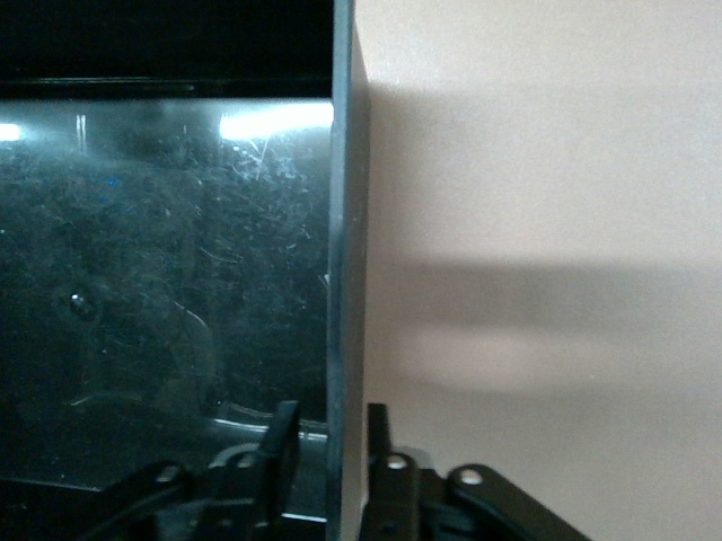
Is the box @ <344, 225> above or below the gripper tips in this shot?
above
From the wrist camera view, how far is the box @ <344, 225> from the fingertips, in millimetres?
94
